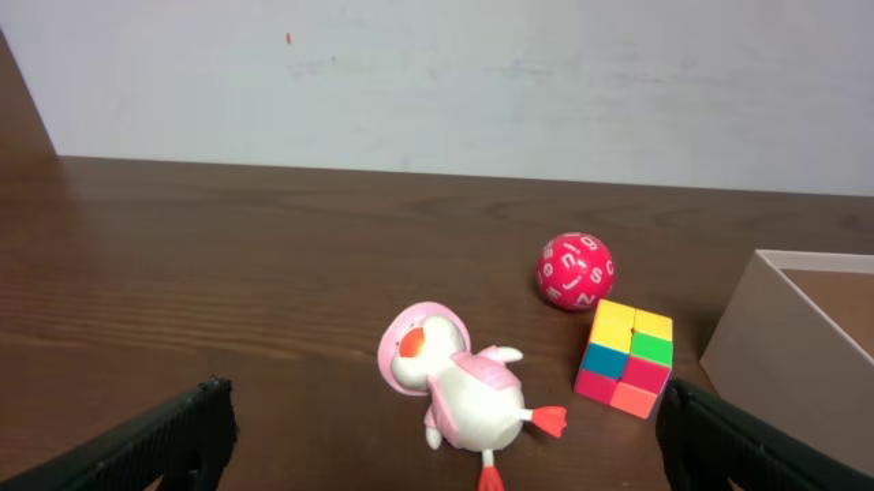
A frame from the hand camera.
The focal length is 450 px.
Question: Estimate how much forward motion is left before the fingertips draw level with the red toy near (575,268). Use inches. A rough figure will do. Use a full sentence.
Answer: The remaining forward travel before the fingers are even with the red toy near (575,268) is 9 in.

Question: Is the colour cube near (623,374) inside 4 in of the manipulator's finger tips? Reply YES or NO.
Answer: NO

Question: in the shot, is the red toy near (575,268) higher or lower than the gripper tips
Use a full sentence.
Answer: The red toy near (575,268) is higher in the shot.

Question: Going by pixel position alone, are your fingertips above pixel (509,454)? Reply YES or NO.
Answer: YES.

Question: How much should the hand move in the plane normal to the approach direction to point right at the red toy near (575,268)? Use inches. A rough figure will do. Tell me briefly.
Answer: Go 4 in right and 4 in down.

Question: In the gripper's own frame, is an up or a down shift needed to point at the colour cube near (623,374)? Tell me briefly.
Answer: The gripper should go down.

